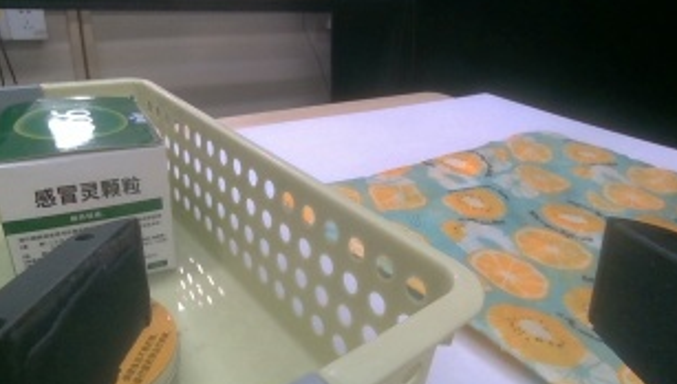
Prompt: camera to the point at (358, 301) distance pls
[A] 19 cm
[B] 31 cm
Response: A

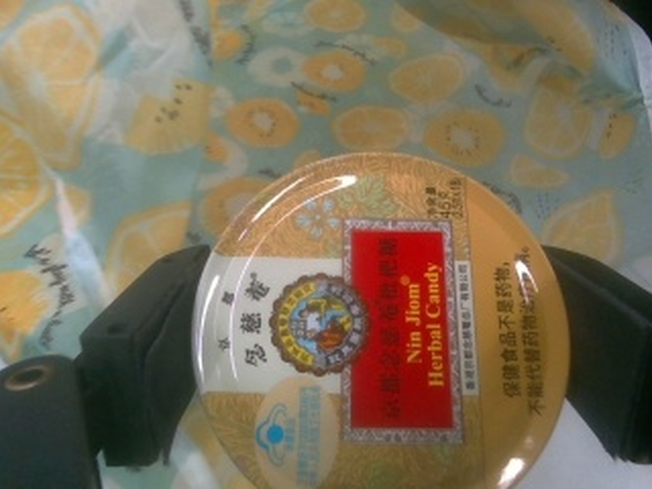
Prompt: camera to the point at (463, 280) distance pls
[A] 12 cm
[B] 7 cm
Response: B

